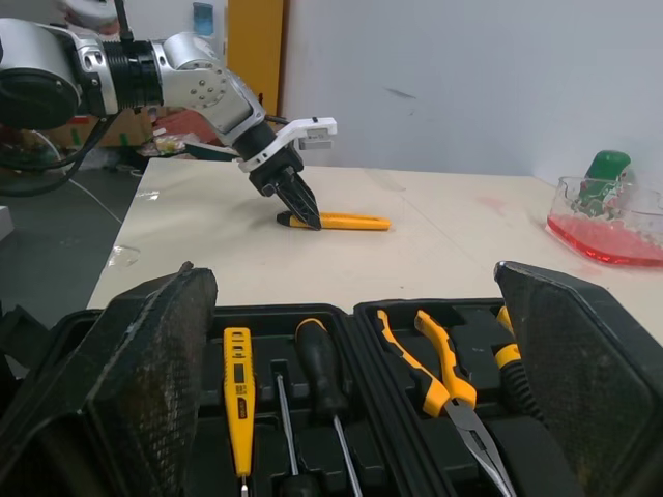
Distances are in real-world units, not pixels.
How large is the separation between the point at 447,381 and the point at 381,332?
55mm

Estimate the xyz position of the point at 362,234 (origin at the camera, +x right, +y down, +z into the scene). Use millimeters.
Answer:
(40, -18, 491)

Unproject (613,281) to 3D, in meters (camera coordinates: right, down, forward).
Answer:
(0.328, 0.036, 0.461)

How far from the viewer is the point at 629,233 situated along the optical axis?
1.815 feet

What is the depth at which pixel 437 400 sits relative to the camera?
238 mm

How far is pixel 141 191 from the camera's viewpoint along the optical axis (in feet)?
1.77

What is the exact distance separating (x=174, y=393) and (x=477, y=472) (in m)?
0.19

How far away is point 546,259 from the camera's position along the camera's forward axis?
19.43 inches

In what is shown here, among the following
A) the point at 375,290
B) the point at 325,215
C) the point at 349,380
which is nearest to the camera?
the point at 349,380

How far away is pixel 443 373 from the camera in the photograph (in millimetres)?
265

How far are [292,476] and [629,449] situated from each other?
0.17 m

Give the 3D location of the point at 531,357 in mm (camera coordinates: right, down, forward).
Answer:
(42, 23, 84)

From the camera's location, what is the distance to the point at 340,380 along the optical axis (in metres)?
0.25

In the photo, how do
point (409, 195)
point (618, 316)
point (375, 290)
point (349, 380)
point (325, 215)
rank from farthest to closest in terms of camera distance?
point (409, 195) > point (325, 215) > point (375, 290) > point (349, 380) > point (618, 316)

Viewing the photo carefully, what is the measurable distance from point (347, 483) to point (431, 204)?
0.49m

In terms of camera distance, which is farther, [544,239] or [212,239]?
[544,239]

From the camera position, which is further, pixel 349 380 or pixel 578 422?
pixel 349 380

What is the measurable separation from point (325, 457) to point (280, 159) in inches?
12.68

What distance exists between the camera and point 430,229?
535mm

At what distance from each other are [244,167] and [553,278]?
40.9cm

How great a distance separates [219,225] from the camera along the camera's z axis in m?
0.47

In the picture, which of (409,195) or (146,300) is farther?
(409,195)

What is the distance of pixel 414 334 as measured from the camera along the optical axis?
0.32 meters
